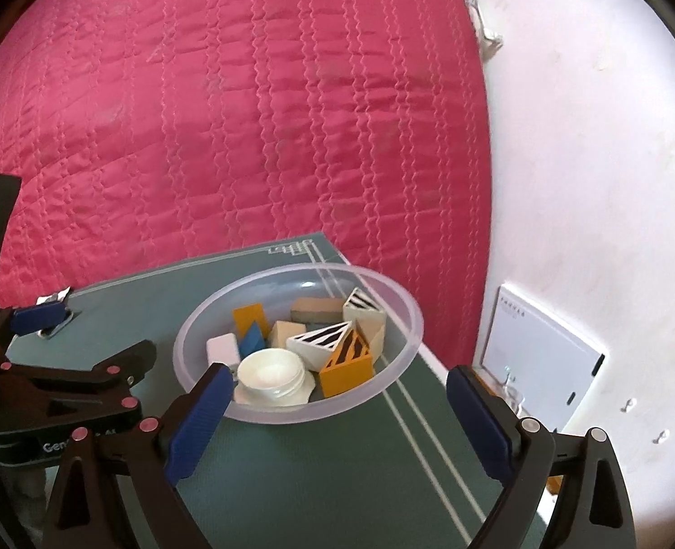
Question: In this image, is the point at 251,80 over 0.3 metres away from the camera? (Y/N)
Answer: Y

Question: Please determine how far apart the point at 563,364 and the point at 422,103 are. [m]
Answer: about 0.731 metres

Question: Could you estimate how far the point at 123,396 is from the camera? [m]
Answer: about 0.081 metres

